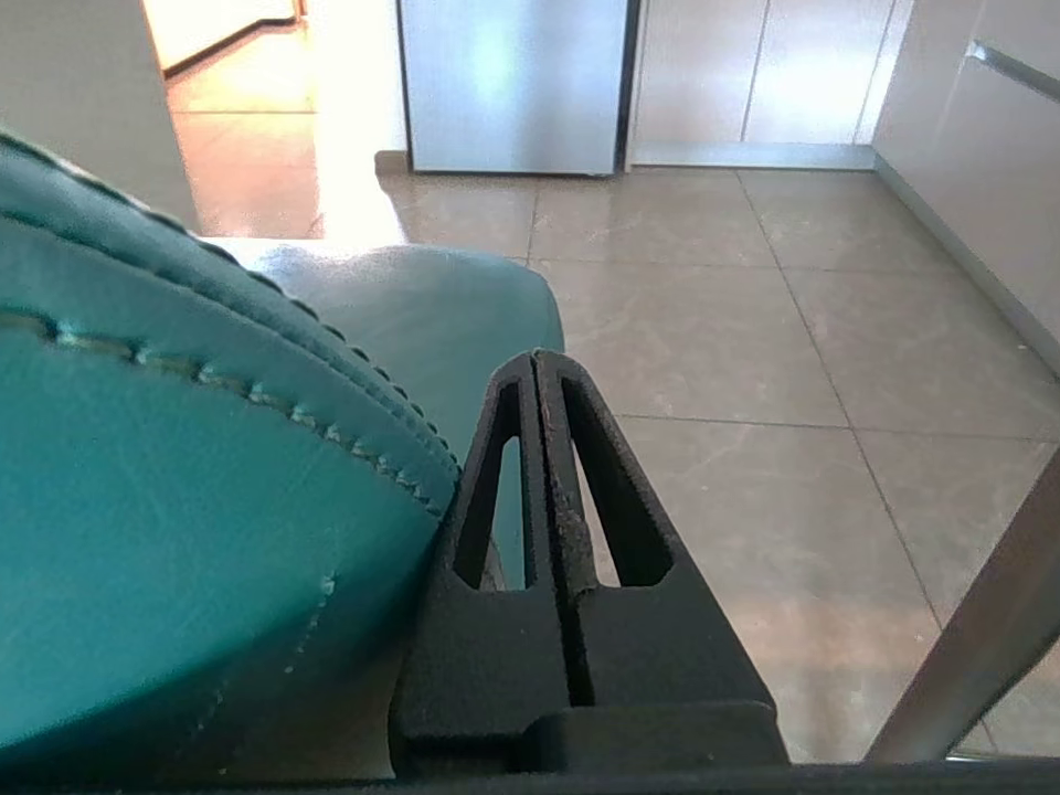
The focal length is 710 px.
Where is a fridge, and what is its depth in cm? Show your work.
Pixel: (515, 62)
Edge pixels: (404, 87), (628, 87)
Span in pixels = 628 - 404 = 224 px
Real span ≈ 65.3 cm
Distance = focal length · real span / span in pixels = 710 · 65.3 / 224 = 207.0 cm
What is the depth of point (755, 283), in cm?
167.1
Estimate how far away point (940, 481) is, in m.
1.16
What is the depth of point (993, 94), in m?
1.66
